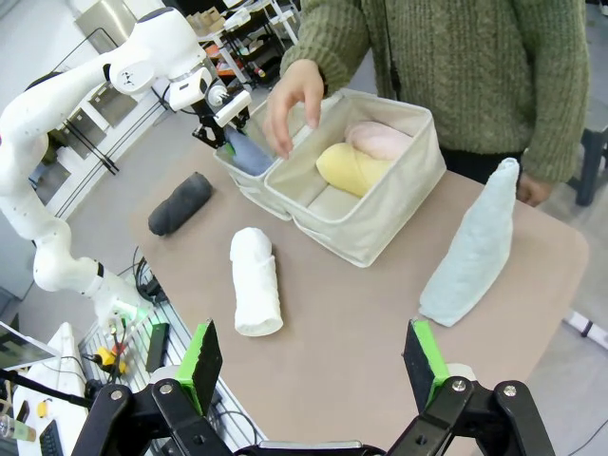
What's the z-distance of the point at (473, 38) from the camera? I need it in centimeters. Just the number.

44.3

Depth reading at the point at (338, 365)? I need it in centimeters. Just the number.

53.6

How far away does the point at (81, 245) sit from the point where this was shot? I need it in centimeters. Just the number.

317.7

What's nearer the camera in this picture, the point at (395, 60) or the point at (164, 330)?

point at (395, 60)

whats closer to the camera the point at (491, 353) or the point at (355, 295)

point at (491, 353)

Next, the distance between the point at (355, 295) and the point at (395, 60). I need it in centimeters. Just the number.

46.2

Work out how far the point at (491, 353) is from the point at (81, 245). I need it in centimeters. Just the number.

383.1

